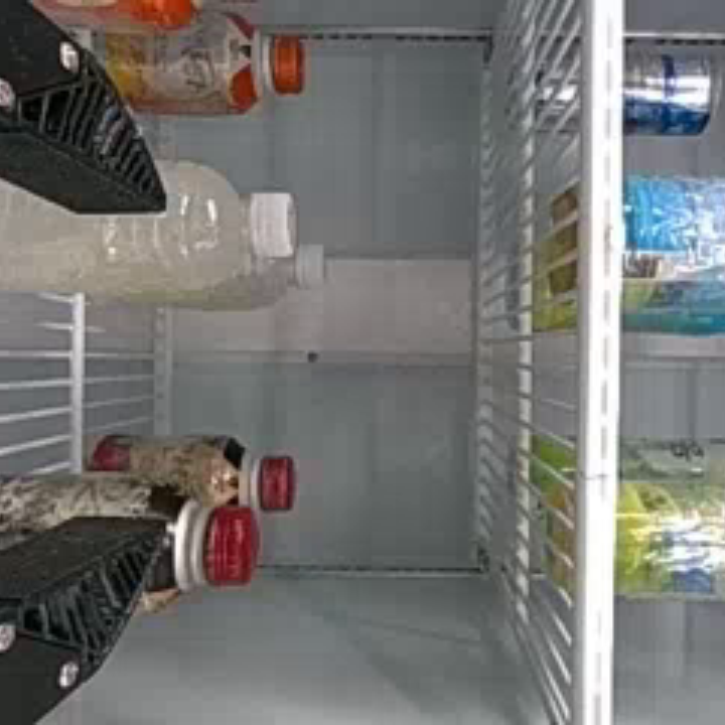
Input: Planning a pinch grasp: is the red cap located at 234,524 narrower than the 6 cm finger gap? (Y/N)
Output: Y
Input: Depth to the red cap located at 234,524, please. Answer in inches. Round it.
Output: 12 in
